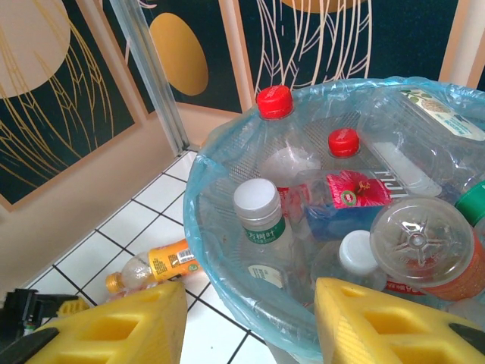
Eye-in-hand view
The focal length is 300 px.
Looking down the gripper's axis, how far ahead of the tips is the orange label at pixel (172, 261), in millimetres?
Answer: 297
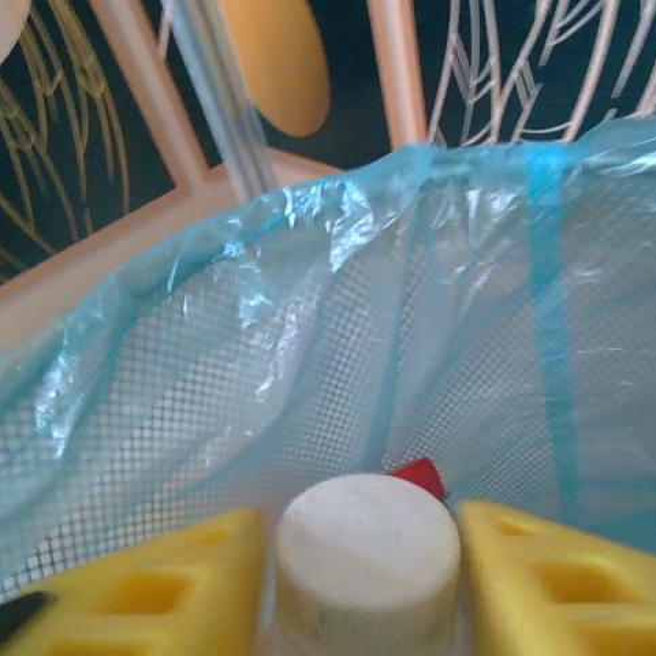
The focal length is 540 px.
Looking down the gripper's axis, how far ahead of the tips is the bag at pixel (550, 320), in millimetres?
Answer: 104
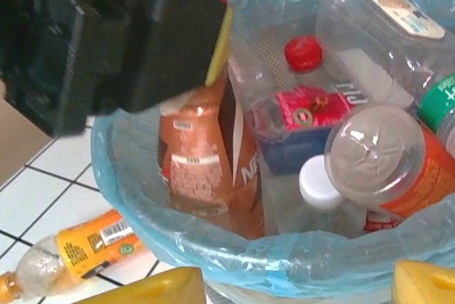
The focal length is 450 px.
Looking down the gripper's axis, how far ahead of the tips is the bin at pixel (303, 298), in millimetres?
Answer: 65
